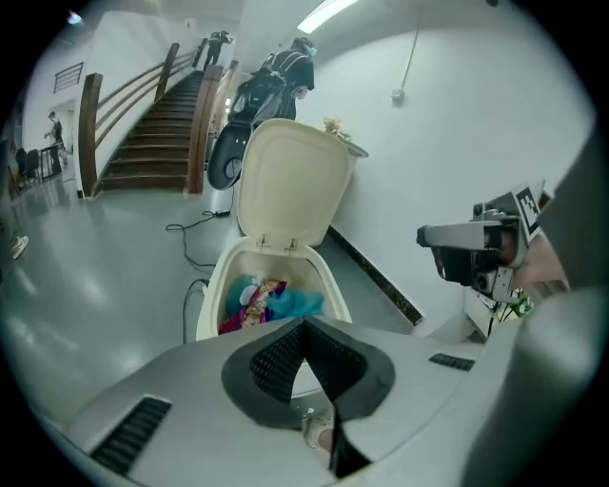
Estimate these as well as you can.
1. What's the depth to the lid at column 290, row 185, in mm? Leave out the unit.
265
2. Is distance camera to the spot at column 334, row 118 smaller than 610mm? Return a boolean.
false
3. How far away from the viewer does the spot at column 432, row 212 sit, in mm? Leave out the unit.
689
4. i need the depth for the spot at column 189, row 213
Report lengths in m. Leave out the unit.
1.023
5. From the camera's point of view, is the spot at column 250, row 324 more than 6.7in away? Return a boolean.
true
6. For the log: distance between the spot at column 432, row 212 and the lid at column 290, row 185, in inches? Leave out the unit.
35.4
